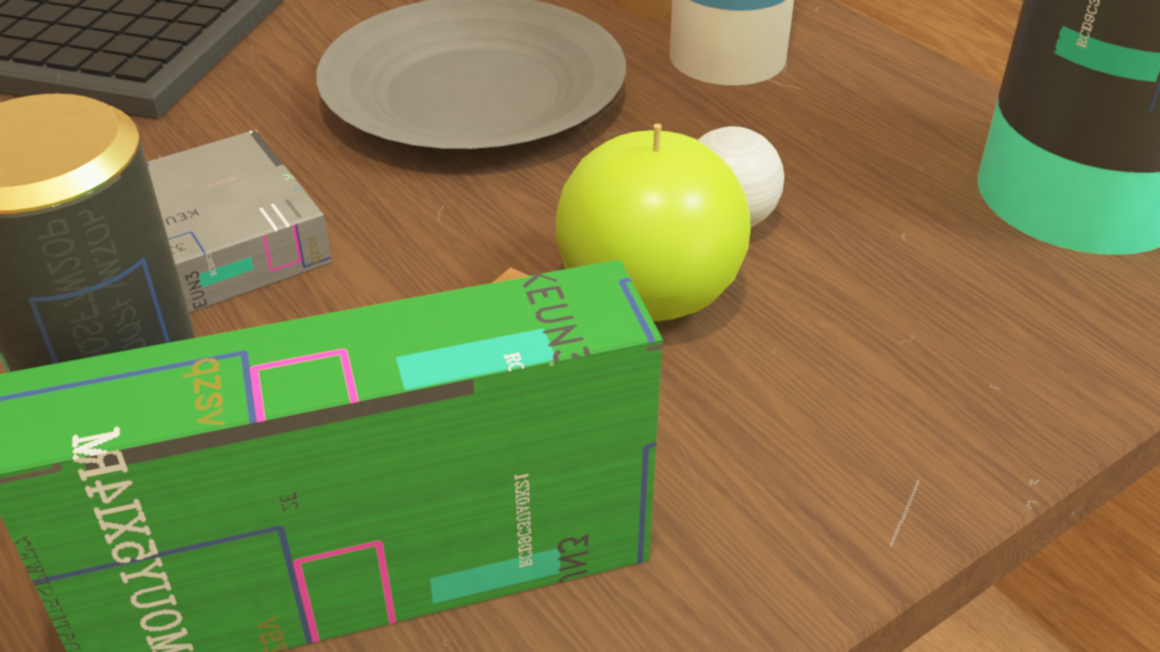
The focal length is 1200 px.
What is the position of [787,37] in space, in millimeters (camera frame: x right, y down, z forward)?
(104, -145, 600)

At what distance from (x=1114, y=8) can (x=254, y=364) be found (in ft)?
1.073

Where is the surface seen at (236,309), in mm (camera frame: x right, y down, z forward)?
(-133, -7, 465)

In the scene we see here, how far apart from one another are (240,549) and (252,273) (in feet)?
0.577

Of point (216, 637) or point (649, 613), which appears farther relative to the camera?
point (649, 613)

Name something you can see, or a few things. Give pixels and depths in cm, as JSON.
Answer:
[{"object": "plate", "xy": [470, 72], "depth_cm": 59.7}]

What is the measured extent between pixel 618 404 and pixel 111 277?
139mm

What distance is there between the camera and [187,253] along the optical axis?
17.76 inches

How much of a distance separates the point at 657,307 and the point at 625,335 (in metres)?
0.120

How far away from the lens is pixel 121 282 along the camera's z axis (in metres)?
0.319

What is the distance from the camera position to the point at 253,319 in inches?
18.15

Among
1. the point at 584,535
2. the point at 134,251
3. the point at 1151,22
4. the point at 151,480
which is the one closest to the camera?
the point at 151,480

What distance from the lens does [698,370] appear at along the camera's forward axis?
43.9 cm

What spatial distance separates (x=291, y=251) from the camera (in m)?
0.472

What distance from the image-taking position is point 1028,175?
48.9cm

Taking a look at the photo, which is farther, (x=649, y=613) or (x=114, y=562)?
(x=649, y=613)

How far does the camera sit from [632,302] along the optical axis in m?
0.323

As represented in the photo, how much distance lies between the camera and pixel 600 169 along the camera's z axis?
0.427m
